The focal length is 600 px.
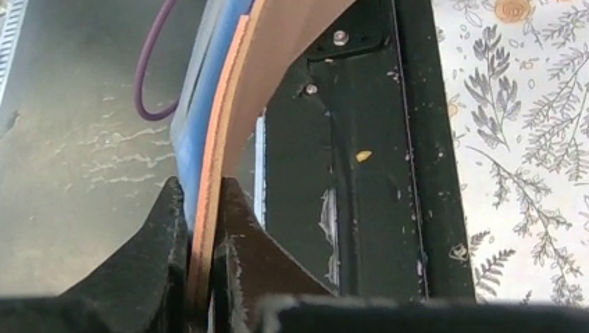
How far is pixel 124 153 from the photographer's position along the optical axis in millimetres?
582

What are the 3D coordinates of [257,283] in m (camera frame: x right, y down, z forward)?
(-0.005, 0.016, 0.083)

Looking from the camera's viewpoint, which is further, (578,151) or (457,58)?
(457,58)

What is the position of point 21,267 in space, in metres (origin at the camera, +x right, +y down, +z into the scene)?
(-0.269, 0.100, 0.568)

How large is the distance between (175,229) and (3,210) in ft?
1.906

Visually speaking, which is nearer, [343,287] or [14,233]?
[343,287]

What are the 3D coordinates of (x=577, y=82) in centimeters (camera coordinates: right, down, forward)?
(20.5, -6.3, 47.0)

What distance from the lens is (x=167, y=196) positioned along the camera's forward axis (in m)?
0.123

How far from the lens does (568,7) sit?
49.4 cm

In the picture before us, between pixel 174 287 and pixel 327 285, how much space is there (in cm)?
38.8

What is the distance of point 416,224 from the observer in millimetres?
467

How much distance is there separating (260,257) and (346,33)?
470 millimetres

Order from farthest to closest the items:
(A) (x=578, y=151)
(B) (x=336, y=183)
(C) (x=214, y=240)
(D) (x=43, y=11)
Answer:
(D) (x=43, y=11), (B) (x=336, y=183), (A) (x=578, y=151), (C) (x=214, y=240)

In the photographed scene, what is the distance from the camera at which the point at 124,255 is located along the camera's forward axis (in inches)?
3.61

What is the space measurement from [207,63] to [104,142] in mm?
514

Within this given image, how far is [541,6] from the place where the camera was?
0.504 meters

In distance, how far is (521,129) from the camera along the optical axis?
0.469 metres

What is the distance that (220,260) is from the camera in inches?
3.68

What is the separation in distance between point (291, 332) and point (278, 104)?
51.2 centimetres

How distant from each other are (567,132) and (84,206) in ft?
1.377

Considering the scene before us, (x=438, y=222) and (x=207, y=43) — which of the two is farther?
(x=438, y=222)

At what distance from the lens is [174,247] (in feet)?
0.314

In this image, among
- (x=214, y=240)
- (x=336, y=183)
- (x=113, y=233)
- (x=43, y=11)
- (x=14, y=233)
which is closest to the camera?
(x=214, y=240)
